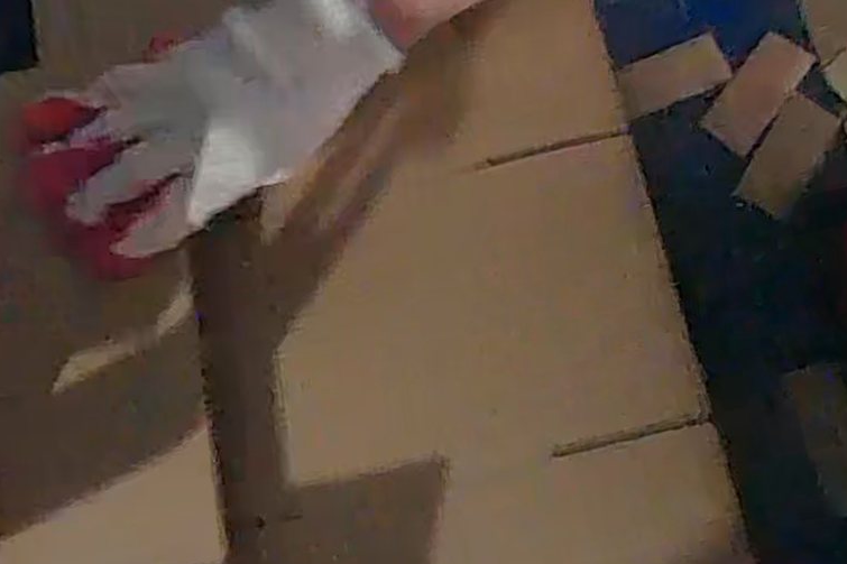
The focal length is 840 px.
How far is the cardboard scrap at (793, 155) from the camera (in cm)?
49.9
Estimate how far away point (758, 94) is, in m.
0.511
